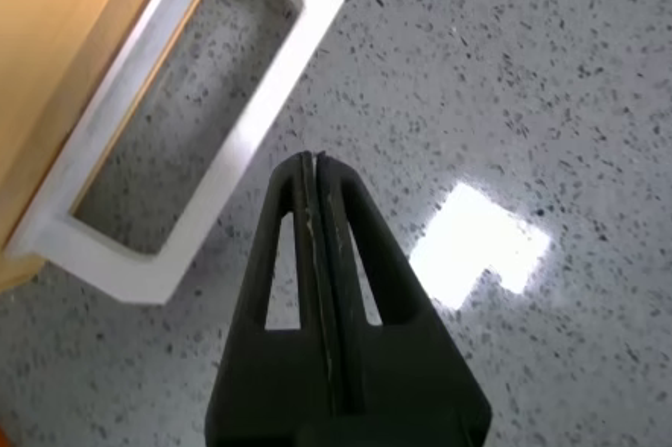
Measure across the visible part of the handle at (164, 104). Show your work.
Real span ≈ 5.6 cm
Endpoints: (109, 72), (252, 156)
Apparent span = √((252 - 109)² + (156 - 72)²) = 166 px
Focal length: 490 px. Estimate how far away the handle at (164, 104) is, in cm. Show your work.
Depth = focal length × real span / apparent span = 490 × 5.6 / 166 = 16.5 cm
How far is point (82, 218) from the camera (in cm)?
21.8
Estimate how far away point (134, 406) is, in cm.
22.0
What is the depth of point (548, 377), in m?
0.222
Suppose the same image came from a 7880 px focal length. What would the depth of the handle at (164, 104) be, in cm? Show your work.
Depth = focal length × real span / apparent span = 7880 × 5.6 / 166 = 265.8 cm
